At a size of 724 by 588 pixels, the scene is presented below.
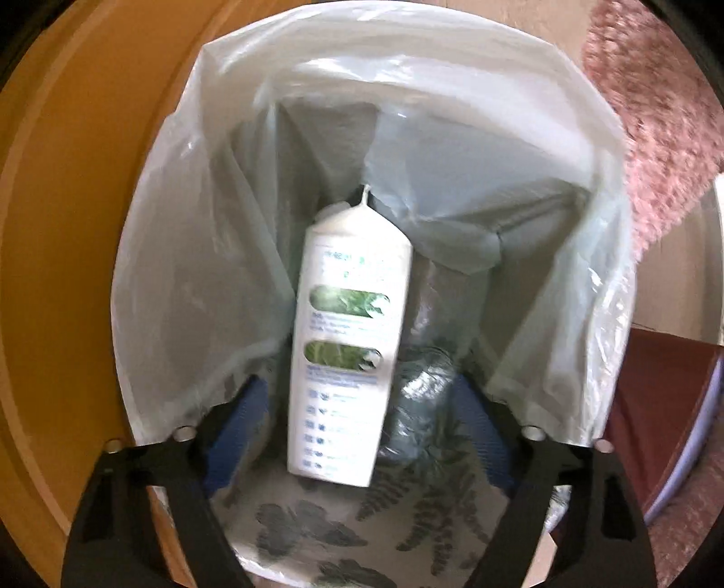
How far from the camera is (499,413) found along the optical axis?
0.075 meters

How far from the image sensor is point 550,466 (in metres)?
0.050

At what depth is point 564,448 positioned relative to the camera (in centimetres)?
5.5

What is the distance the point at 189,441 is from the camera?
5.9 cm

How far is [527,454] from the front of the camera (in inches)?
2.22

